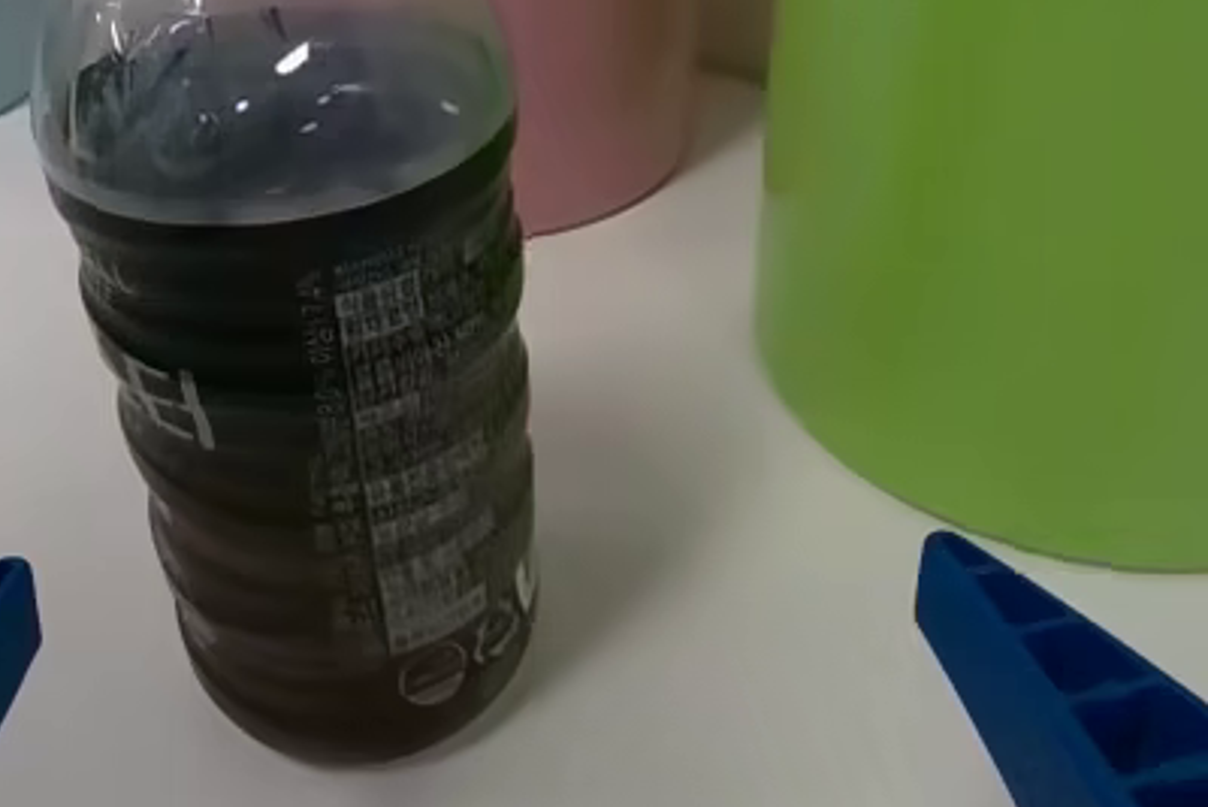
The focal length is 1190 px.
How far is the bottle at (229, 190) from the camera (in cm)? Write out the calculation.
Actual size ≈ 6.2 cm
Edge pixels: (54, 199), (512, 177)
Apparent size = √((512 - 54)² + (199 - 177)²) = 459 px
Depth = focal length × actual size / apparent size = 1190 × 6.2 / 459 = 16.1 cm
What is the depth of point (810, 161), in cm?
25.1
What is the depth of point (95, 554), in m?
0.259
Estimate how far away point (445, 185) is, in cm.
15.4
